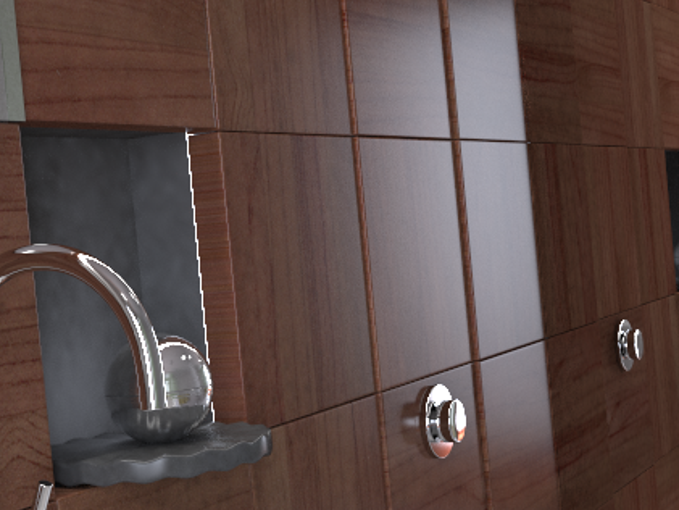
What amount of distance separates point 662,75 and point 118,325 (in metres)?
1.07

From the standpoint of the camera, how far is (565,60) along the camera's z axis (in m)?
2.27

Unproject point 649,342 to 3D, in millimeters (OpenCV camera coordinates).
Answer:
(483, 137, 2231)

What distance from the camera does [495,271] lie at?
2130 mm

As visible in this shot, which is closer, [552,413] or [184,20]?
[184,20]

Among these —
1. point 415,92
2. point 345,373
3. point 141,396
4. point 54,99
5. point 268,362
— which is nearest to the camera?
point 141,396

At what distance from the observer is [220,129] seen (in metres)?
1.48

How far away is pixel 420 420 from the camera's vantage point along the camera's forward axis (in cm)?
186

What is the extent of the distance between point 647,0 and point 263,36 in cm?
85

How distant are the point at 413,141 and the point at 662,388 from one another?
0.62 m

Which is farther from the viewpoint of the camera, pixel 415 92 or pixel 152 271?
pixel 415 92

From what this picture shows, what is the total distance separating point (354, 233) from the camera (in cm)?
174

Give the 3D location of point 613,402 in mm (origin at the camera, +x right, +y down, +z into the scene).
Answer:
(433, 233, 2261)

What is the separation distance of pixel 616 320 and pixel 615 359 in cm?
6

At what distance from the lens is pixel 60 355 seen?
55.4 inches

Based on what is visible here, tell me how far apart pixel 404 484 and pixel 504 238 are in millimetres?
513

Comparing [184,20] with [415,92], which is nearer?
[184,20]

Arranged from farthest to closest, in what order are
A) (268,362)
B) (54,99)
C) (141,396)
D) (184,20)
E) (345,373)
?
(345,373) → (268,362) → (184,20) → (54,99) → (141,396)

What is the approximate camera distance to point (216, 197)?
1486mm

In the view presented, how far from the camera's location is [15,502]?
45.5 inches

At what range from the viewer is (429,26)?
1992 millimetres

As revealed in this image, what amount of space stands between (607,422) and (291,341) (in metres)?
0.85

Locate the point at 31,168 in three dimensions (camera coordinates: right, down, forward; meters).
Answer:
(-0.30, -0.08, 1.39)
